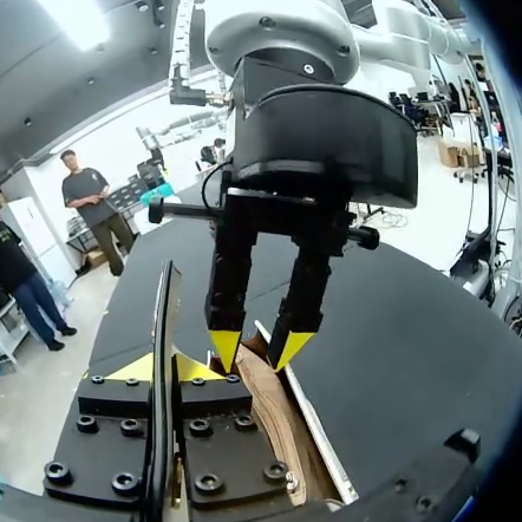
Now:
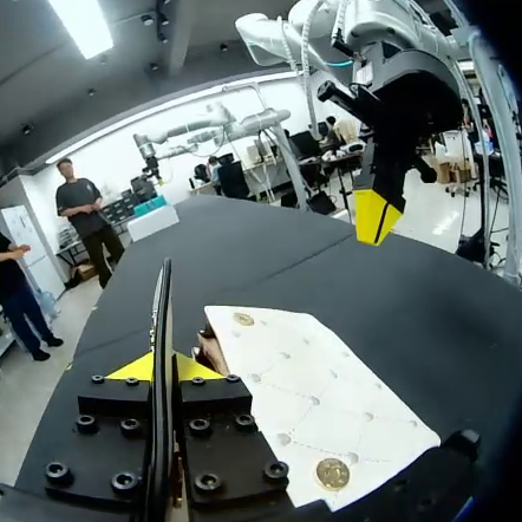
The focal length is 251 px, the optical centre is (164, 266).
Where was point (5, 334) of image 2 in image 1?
[19, 326]
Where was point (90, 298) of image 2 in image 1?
[102, 284]
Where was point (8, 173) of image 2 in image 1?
[13, 165]
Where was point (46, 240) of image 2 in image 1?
[55, 229]
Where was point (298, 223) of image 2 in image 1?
hidden
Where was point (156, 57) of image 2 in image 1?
[154, 41]
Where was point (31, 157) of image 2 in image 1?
[35, 148]
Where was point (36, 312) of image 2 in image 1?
[48, 302]
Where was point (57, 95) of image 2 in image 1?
[56, 85]
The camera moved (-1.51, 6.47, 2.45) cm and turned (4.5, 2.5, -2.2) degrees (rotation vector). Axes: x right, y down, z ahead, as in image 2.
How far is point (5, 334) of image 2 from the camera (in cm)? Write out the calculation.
In image 1: (19, 326)
Lens distortion: too large to triangulate
Depth by eye ≈ 327.1 cm
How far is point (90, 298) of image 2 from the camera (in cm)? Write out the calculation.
In image 1: (102, 284)
Lens distortion: small
Without the rotation = (102, 284) rotated by (-4.5, -2.5, 2.2) degrees = (89, 302)
Shift in y = 302 - 298 = 4 px, too small to triangulate
Depth by eye ≈ 402.7 cm
